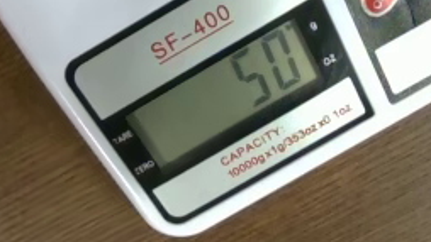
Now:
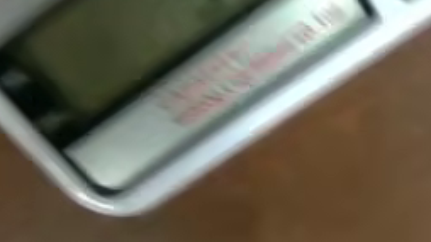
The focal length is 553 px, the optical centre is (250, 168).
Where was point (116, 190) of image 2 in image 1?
[180, 219]
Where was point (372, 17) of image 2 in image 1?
[369, 112]
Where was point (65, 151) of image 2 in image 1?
[150, 190]
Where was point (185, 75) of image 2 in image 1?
[241, 142]
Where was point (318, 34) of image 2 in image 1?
[332, 121]
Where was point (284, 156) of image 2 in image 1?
[294, 199]
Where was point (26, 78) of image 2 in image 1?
[131, 137]
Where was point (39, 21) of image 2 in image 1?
[148, 100]
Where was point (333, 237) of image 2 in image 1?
out of view
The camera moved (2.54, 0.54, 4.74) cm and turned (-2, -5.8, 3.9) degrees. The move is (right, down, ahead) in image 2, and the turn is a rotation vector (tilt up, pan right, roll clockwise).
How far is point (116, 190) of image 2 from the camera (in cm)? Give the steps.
In image 1: (180, 219)
Lens distortion: small
Corrected for the turn = (180, 219) rotated by (2, 5.8, -3.9) degrees = (239, 202)
Shift in x = 239 - 116 = 123 px
Pixels from centre = 239 - 250 = -11 px
Depth = (focal length · move right - pixels from centre · move ahead) / shift = (553 · 2.54 - (-11) · 4.74) / 123 = (1404.62 - (-52.14)) / 123 = 1456.76 / 123 = 11.8 cm
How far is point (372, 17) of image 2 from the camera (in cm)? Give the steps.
In image 1: (369, 112)
Lens distortion: small
Corrected for the turn = (369, 112) rotated by (2, 5.8, -3.9) degrees = (425, 80)
Shift in y = 80 - 17 = 63 px
Pixels from centre = 80 - 168 = -88 px
Depth = (focal length · move down - pixels from centre · move ahead) / shift = (553 · 0.54 - (-88) · 4.74) / 63 = (298.62 - (-417.12)) / 63 = 715.74 / 63 = 11.4 cm
